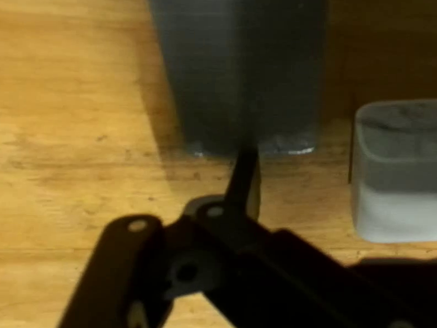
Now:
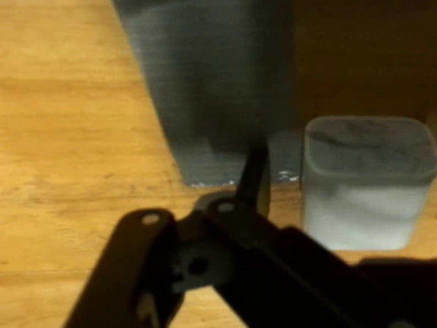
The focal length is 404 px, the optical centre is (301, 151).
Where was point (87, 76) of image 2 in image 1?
[88, 12]
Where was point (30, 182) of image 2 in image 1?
[11, 142]
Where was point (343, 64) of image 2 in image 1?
[380, 13]
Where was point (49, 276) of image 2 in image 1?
[26, 256]
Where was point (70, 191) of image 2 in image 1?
[57, 155]
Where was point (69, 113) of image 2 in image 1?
[63, 58]
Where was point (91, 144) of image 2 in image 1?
[86, 98]
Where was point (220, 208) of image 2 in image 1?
on the gripper
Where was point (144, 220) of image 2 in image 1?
on the gripper
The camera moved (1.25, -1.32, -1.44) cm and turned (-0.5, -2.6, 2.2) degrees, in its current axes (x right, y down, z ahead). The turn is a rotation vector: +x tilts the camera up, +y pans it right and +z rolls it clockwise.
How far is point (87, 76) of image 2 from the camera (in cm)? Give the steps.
Same point in image 1: (88, 12)
Lens distortion: small
With the camera's turn undone = (88, 12) rotated by (0.5, 2.6, -2.2) degrees = (105, 19)
Shift in y = 19 − 76 = -57 px
Pixels from centre = 19 − 151 = -132 px
Depth = (focal length × move down − pixels from centre × move ahead) / shift = (404 × (-1.32) − (-132) × (-1.44)) / (-57) = (-533.28 − 190.08) / (-57) = -723.36 / (-57) = 12.7 cm
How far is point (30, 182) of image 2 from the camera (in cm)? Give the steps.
Same point in image 1: (11, 142)
Lens distortion: small
With the camera's turn undone = (11, 142) rotated by (0.5, 2.6, -2.2) degrees = (38, 149)
Shift in y = 149 − 182 = -33 px
Pixels from centre = 149 − 151 = -2 px
Depth = (focal length × move down − pixels from centre × move ahead) / shift = (404 × (-1.32) − (-2) × (-1.44)) / (-33) = (-533.28 − 2.88) / (-33) = -536.16 / (-33) = 16.2 cm
